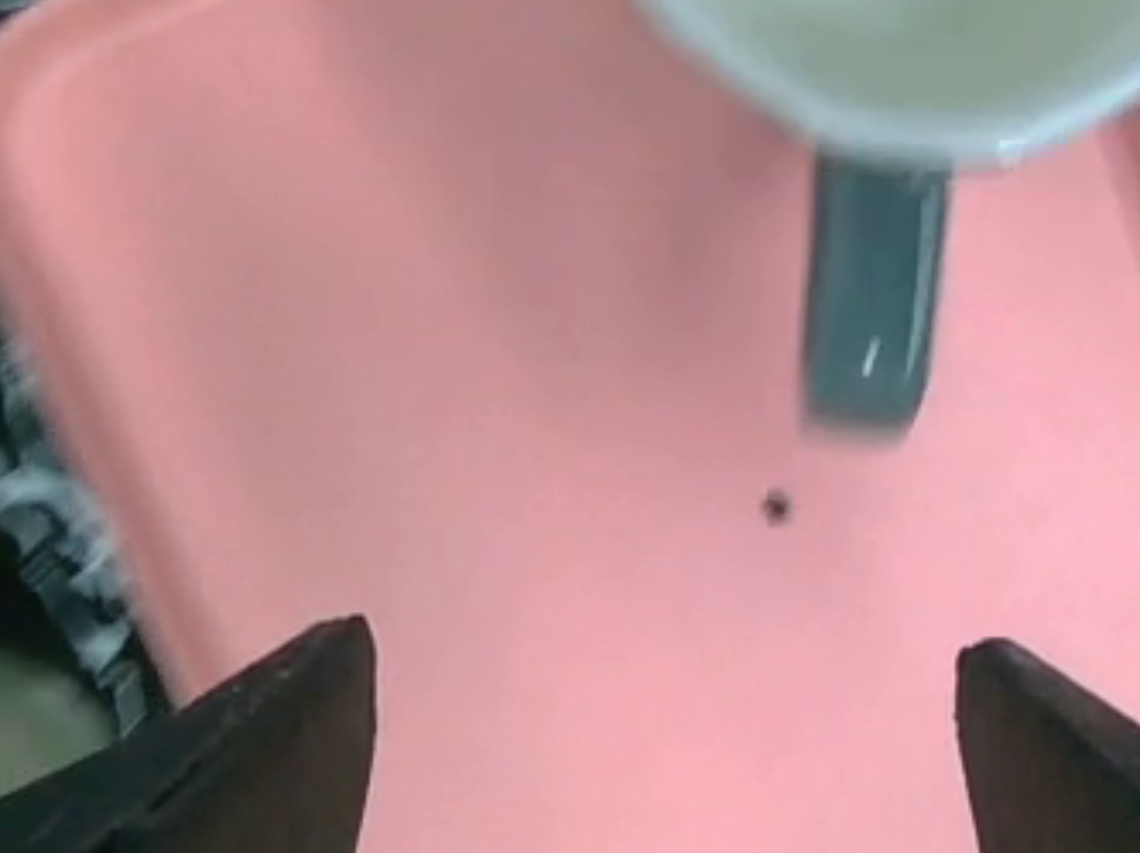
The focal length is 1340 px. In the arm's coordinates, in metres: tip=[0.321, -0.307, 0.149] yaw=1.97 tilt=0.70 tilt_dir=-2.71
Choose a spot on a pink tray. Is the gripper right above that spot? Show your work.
Pink tray: pixel (398, 275)
Going straight down, the gripper lands at: (697, 479)
Gap right in the image ≈ -0.060 m
Gap up in the image ≈ 0.040 m
Image right, in the arm's axes = (cos(yaw), sin(yaw)) = (cos(1.97), sin(1.97)) = (-0.389, 0.921)
Image up, in the arm's axes = (-sin(yaw), cos(yaw)) = (-0.921, -0.389)
Move = gap right × image right + gap up × image up = -0.060 × (-0.389, 0.921) + 0.040 × (-0.921, -0.389) = (-0.014, -0.071) m
Goal = tip + move = (0.321, -0.307) + (-0.014, -0.071) = (0.307, -0.378) m
Distance to move = √((-0.014)² + (-0.071)²) = 0.072 m
Lined up (within 0.02 m)? 0.072 ≥ 0.02, so no
